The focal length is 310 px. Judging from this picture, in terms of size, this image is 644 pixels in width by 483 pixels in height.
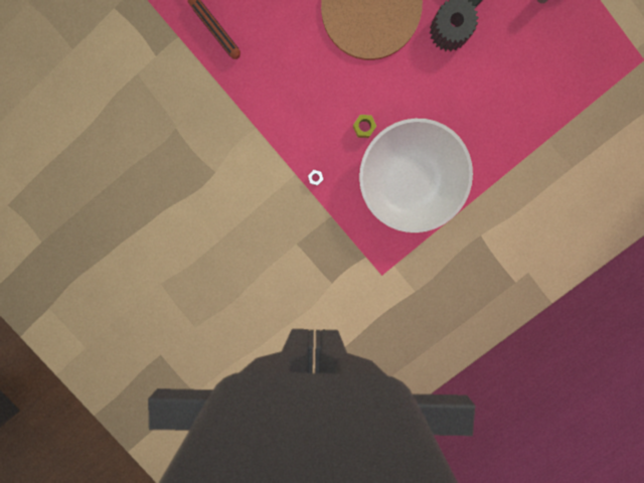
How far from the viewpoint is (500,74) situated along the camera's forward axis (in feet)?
0.984

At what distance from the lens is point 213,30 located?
0.291m

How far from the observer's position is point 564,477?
0.336 metres

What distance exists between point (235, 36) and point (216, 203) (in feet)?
0.538

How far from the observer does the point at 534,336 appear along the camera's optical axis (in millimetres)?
523

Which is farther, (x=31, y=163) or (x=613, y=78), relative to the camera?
(x=31, y=163)

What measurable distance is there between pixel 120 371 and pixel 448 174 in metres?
0.405

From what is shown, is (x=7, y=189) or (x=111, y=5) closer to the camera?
(x=111, y=5)

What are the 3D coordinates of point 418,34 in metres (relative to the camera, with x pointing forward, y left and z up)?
(0.298, -0.093, 0.199)

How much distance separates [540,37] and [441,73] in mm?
99

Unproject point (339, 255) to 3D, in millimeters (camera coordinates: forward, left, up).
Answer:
(321, -18, -14)

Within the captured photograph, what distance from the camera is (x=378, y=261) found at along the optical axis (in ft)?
1.052

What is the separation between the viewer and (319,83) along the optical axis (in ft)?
0.998

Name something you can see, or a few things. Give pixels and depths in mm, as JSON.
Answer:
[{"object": "nut", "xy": [312, 174], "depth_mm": 306}, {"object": "gear", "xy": [458, 18], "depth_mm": 286}, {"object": "coaster", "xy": [370, 25], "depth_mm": 294}, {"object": "screwdriver", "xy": [215, 28], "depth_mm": 291}, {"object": "bowl", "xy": [416, 175], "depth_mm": 307}]

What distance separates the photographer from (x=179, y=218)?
32.1 centimetres

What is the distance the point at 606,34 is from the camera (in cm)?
29.4

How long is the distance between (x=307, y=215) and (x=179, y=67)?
193 mm
